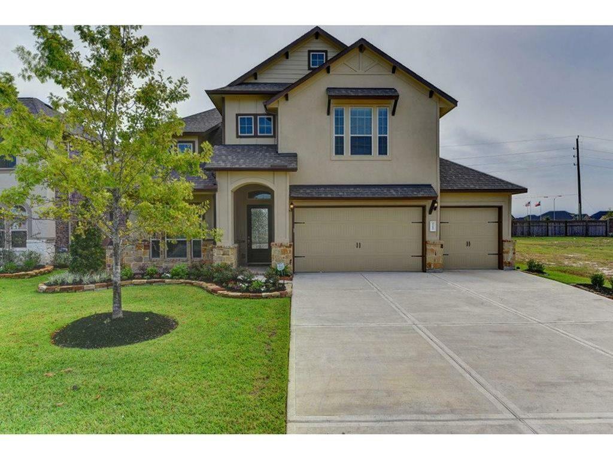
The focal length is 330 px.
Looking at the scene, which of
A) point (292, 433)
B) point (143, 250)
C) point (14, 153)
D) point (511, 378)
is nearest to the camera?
point (292, 433)

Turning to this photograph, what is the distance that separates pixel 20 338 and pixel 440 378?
6504mm

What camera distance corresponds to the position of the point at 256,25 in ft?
18.2

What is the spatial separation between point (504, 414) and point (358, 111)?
10349 millimetres

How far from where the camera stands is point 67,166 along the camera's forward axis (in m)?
5.32

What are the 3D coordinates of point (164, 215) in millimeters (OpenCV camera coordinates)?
(-2601, -257, 6051)

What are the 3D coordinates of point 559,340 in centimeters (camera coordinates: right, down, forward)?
(405, 177, 530)

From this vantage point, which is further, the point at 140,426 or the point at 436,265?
the point at 436,265

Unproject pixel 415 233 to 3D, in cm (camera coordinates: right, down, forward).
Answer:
(393, 12, 1188)

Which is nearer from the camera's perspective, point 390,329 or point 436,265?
point 390,329

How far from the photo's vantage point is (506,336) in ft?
18.0

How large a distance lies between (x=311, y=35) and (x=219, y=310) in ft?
37.7

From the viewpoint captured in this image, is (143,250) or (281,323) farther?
(143,250)

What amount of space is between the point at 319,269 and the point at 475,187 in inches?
250

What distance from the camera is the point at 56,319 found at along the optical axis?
6.44m

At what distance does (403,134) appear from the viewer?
1183 centimetres

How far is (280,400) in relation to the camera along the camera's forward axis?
3.55 metres

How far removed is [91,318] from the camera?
6230 millimetres

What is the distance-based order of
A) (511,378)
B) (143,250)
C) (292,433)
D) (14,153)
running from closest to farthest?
(292,433) < (511,378) < (14,153) < (143,250)

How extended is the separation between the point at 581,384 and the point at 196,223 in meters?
6.39

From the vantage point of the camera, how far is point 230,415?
3.26 m

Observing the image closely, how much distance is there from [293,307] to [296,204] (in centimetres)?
504

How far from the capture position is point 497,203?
39.7ft
